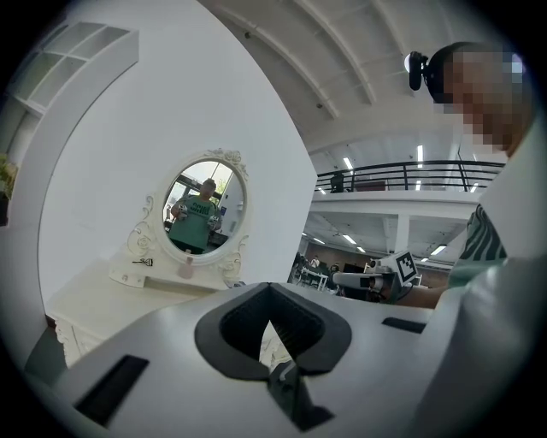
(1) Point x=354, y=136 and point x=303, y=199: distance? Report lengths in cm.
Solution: 377.1 cm.
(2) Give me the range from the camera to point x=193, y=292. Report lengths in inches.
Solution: 23.2 in.
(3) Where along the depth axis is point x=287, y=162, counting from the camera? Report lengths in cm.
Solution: 106.9 cm.
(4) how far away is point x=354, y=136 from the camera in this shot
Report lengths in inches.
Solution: 125.6 in.
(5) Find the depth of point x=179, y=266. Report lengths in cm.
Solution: 57.0 cm.
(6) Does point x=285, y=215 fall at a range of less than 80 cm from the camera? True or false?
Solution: False.
